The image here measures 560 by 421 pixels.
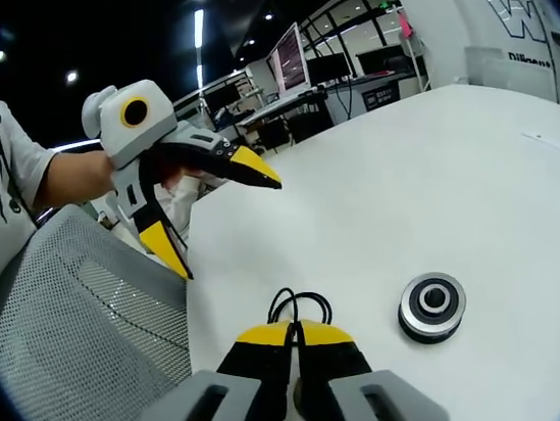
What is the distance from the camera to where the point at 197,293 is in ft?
0.70

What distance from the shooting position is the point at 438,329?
0.259 ft

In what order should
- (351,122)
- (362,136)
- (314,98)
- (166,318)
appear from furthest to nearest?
(314,98)
(351,122)
(362,136)
(166,318)

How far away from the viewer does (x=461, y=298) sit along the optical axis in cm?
8.3

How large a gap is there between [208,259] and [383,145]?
326 mm

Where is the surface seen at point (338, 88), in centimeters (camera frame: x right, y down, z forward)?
(54.6, -117.9, 179.4)

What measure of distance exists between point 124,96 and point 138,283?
0.19m

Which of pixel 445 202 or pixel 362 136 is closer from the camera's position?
pixel 445 202

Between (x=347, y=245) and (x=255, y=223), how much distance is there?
0.455 feet

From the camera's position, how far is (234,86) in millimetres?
3042

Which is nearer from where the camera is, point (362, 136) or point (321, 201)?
point (321, 201)

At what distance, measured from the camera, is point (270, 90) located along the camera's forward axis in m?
4.39

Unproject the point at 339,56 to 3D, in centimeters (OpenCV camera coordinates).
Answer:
(71.7, -193.7, 214.4)

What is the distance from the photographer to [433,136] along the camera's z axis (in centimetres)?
28.9

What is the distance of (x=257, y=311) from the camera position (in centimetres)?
16.5

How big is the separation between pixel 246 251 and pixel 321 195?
118 millimetres

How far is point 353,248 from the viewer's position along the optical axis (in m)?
0.18

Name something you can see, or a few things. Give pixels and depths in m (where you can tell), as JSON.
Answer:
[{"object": "ring", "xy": [298, 303]}, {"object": "wheel", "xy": [431, 306], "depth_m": 0.091}]
